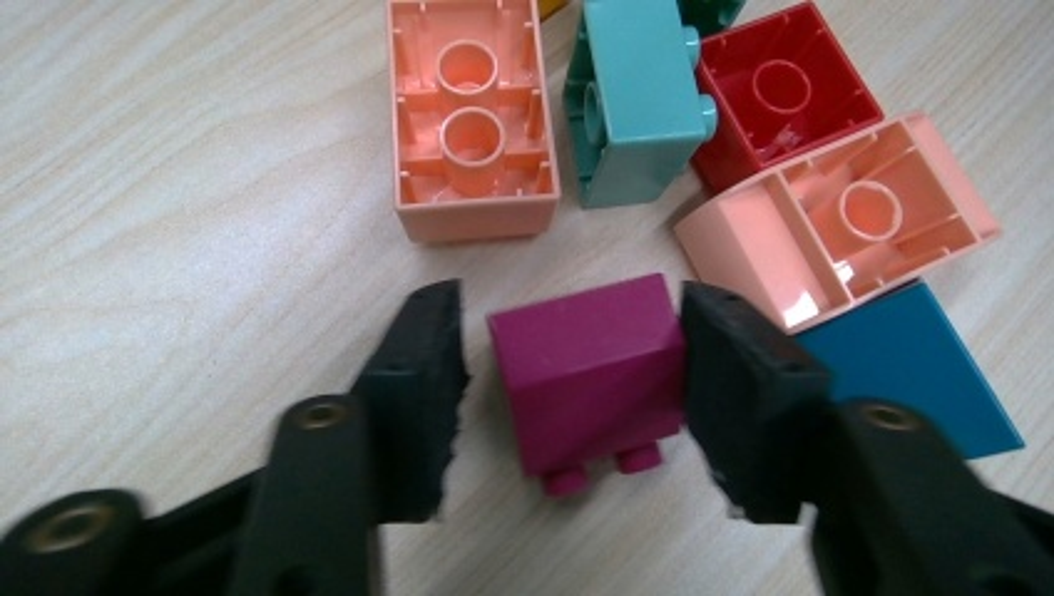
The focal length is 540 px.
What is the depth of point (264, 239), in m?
0.124
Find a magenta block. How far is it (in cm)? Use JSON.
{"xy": [590, 343], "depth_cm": 8.5}
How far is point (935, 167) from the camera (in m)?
0.111
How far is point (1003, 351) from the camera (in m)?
0.127
